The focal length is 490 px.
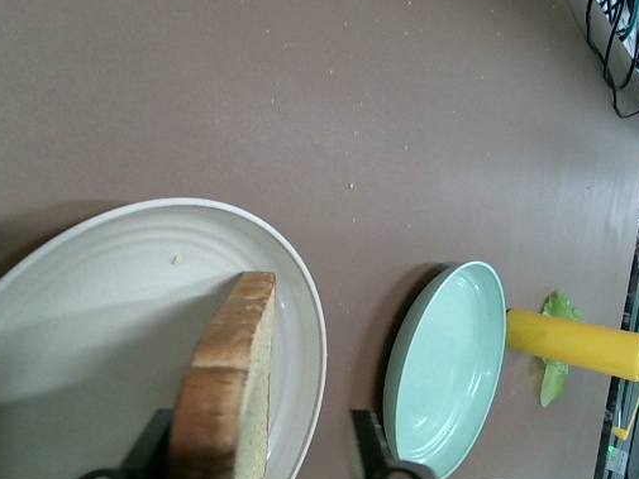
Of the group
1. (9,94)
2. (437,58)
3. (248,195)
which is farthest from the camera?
(437,58)

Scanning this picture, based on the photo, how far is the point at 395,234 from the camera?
0.387 m

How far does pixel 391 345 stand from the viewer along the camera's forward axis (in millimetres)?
404

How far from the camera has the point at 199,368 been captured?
13.6cm

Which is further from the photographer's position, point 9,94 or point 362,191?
point 362,191

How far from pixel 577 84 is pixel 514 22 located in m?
0.244

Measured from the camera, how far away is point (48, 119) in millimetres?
185

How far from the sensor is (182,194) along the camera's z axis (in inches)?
9.28

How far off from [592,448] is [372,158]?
114.7cm

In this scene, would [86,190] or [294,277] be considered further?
[294,277]

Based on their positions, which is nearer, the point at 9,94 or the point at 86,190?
the point at 9,94

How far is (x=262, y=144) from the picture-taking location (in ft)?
0.887

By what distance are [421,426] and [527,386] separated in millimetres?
321

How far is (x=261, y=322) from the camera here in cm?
18.8

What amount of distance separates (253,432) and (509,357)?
527 mm

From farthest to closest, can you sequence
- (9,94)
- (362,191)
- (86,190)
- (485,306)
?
(485,306)
(362,191)
(86,190)
(9,94)

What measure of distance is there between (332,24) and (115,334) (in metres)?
0.219

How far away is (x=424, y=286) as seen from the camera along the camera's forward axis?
432 millimetres

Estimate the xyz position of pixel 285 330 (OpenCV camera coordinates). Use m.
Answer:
(-0.020, 0.054, 0.287)

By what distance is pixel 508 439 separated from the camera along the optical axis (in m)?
0.665

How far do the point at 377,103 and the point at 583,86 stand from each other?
0.515m

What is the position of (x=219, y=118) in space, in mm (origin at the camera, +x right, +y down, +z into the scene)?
(-51, -61, 247)

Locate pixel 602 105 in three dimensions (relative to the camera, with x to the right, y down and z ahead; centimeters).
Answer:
(45.6, -21.6, 81.3)
